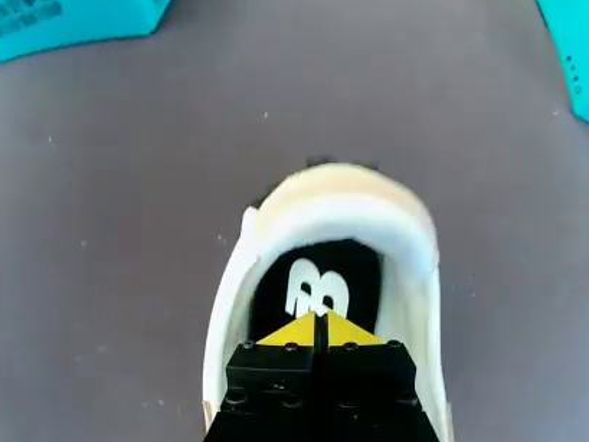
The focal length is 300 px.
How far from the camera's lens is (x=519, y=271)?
0.182 meters

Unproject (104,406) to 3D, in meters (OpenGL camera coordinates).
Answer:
(-0.152, -0.146, -0.169)

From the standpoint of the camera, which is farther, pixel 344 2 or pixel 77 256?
pixel 344 2

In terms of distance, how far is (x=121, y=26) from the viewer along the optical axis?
7.33 inches

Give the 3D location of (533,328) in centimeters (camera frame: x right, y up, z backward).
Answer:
(18.8, -9.2, -17.7)

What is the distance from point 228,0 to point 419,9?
0.557ft

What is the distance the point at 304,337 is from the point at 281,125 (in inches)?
5.56

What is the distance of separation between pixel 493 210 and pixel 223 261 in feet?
0.623

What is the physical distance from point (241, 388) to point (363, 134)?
0.553ft

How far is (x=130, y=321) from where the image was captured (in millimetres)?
178

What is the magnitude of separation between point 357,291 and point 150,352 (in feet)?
0.479

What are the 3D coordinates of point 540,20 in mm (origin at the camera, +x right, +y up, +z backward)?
(290, 237, -210)

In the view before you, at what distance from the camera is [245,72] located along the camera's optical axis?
0.644 feet

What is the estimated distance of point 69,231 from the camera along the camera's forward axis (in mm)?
184

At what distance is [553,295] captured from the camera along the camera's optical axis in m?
0.179

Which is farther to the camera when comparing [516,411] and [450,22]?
[450,22]

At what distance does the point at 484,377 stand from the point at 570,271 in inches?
4.90

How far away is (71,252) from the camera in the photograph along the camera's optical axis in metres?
0.182

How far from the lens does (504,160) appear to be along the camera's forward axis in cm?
19.1

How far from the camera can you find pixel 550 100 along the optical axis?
198mm
